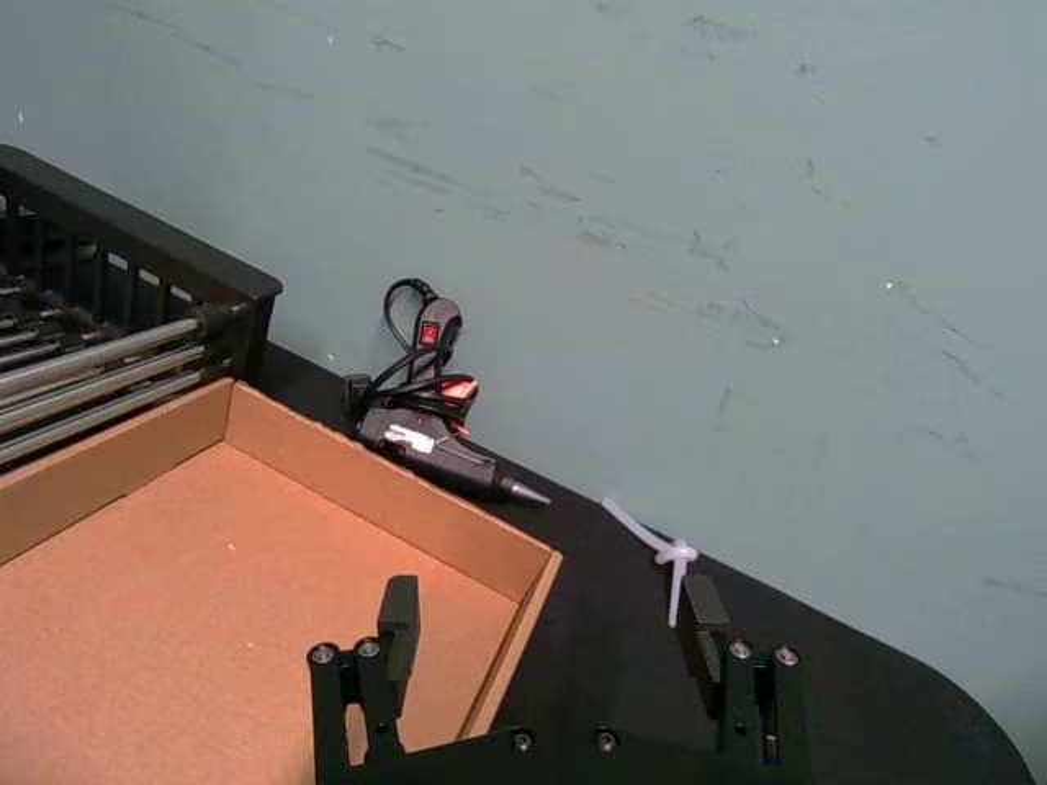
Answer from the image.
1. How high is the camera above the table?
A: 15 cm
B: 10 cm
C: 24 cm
C
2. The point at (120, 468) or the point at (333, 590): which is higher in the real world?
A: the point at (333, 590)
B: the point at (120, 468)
B
